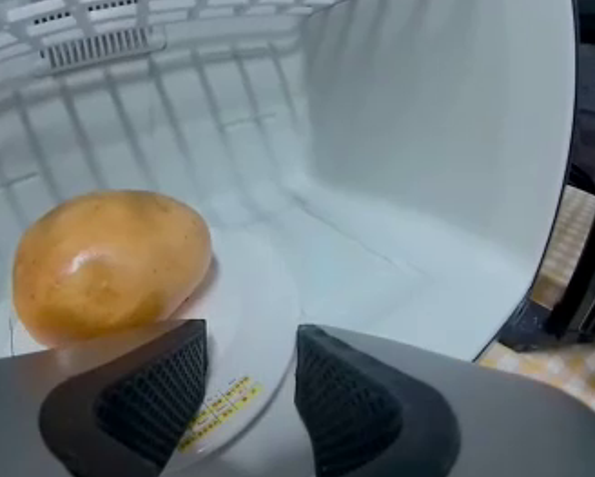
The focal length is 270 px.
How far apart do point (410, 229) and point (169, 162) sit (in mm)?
193

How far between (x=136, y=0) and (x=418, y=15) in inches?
6.32

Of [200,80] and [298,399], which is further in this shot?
[200,80]

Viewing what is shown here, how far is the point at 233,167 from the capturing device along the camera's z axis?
0.775 ft

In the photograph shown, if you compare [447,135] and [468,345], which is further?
[447,135]

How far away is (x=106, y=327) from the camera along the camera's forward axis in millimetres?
84

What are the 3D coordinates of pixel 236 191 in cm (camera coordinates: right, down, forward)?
(-5.6, -4.3, 24.7)

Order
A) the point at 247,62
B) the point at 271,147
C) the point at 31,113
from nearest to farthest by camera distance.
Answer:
the point at 31,113, the point at 247,62, the point at 271,147

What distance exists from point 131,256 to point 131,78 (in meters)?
0.163

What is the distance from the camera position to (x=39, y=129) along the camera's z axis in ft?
0.456

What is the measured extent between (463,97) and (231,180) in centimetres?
18.9

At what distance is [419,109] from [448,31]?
0.163 ft

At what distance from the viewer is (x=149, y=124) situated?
0.184 meters

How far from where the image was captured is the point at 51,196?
6.38 inches

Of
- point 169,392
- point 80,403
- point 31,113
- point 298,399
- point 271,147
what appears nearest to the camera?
point 80,403

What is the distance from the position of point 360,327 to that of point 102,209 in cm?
12.5

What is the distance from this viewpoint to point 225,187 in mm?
240

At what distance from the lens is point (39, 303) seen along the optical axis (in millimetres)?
72

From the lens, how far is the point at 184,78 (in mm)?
184

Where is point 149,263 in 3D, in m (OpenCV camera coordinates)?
(-0.055, 0.011, 0.094)

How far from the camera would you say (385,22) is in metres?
0.144

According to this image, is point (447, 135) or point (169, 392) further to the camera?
point (447, 135)

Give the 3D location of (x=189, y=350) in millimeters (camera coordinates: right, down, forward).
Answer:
(-39, 43, 96)
